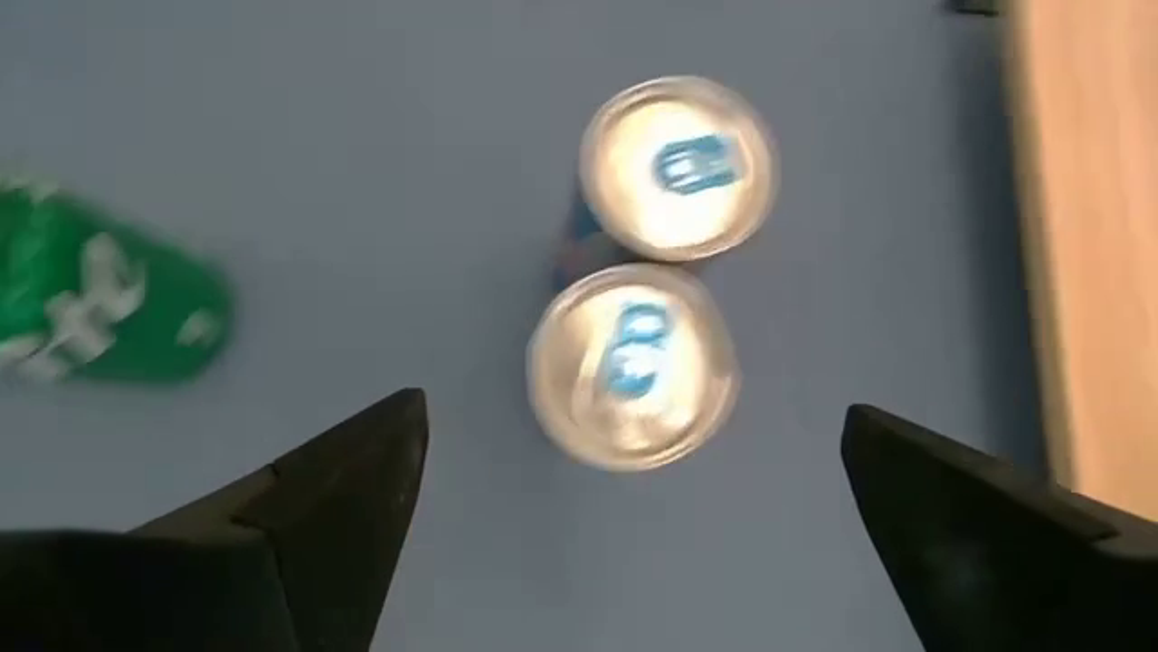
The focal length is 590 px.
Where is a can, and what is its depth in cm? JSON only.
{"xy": [634, 370], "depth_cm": 14.7}
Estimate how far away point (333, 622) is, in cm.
7.6
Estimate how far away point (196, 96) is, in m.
0.28
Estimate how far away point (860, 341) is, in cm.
30.2
